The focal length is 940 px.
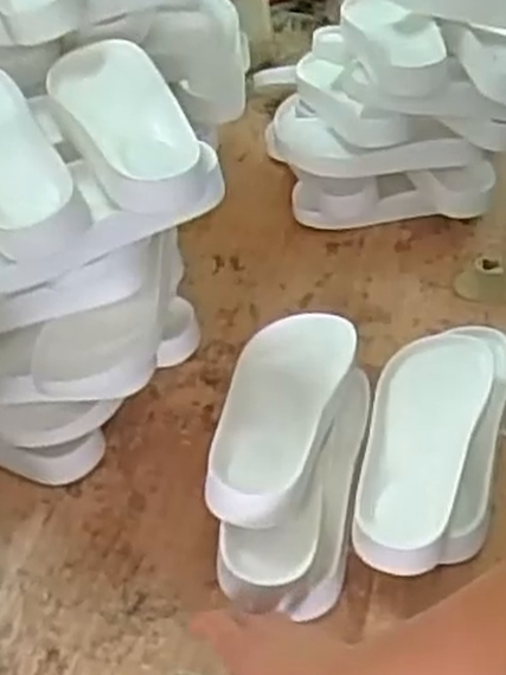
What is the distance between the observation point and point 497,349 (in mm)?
859

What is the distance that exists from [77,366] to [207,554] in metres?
0.186

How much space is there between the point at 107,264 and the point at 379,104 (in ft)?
1.121

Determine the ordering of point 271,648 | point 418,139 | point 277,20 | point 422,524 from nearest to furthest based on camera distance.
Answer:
1. point 271,648
2. point 422,524
3. point 418,139
4. point 277,20

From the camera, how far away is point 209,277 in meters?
1.029

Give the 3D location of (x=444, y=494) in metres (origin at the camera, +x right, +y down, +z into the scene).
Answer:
(0.149, 0.121, 0.730)

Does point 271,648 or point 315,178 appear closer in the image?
point 271,648

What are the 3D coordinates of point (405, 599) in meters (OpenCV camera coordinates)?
(0.117, 0.199, 0.722)

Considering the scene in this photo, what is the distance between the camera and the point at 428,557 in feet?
2.269

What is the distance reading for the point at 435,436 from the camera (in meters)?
0.773

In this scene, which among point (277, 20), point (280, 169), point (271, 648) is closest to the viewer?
point (271, 648)

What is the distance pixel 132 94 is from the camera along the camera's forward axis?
79.8 cm

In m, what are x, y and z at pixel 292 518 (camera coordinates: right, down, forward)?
(0.030, 0.136, 0.721)

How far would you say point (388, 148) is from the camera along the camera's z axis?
97.1cm

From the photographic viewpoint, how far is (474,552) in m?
0.744

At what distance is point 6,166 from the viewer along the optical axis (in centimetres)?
71.5

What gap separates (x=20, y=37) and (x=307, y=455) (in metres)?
0.479

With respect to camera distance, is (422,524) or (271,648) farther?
(422,524)

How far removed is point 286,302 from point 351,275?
0.254 ft

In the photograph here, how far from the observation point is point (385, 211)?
3.435 ft

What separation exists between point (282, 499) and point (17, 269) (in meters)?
0.262

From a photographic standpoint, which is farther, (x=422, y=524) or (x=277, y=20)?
(x=277, y=20)

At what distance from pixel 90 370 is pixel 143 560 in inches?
6.29
